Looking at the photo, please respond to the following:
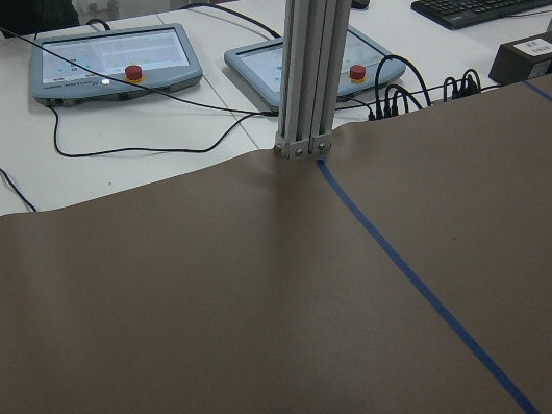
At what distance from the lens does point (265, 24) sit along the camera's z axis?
1.11m

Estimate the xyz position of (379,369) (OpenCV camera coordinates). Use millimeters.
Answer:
(87, 136, 405)

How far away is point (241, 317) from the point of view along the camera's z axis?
1.429 feet

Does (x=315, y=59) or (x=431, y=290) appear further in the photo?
(x=315, y=59)

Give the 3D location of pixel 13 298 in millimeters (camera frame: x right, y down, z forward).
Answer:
(-241, 84, 438)

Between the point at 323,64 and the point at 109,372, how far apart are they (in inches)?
14.53

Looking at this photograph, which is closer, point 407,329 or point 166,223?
point 407,329

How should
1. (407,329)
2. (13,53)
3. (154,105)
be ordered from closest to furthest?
(407,329), (154,105), (13,53)

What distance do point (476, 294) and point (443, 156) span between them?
0.21 meters

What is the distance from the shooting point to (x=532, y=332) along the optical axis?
438 mm

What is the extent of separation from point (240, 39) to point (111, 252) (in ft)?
2.33

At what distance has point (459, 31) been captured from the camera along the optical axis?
1.12m

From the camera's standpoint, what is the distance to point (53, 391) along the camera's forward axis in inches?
14.90

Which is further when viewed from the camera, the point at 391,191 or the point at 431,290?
the point at 391,191

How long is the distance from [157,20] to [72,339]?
2.884 feet

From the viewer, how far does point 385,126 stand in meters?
0.66

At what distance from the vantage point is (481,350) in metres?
0.42

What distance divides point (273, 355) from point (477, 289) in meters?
0.21

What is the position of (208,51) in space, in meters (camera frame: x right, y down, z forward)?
(-0.140, -0.323, 1.009)

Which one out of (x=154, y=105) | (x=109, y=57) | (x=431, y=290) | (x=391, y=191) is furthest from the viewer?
(x=109, y=57)

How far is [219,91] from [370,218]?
18.96 inches

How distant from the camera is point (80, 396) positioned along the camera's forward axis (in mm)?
377

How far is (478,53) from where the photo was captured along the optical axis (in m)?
1.05
